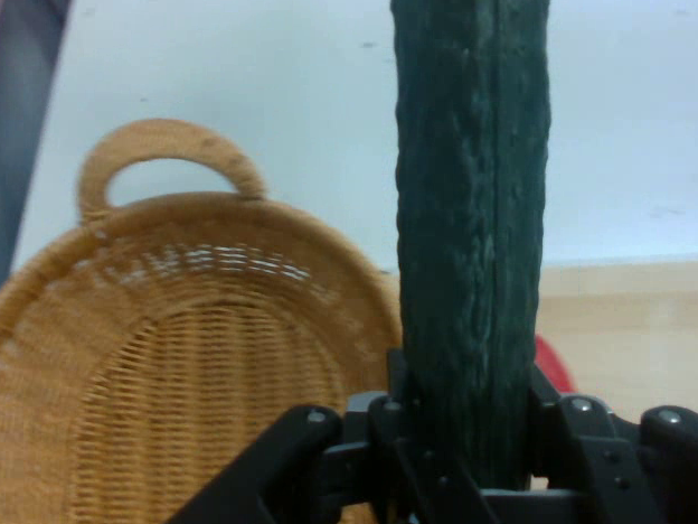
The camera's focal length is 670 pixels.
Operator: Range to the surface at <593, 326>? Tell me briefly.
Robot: Its depth is about 42.3 cm.
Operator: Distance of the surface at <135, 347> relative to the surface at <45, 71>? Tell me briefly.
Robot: About 33.0 cm, straight-line.
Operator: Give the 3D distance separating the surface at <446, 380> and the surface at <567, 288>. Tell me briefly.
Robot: Looks like 31.9 cm.
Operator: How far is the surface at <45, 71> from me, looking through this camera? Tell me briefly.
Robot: I'd say 61.7 cm.
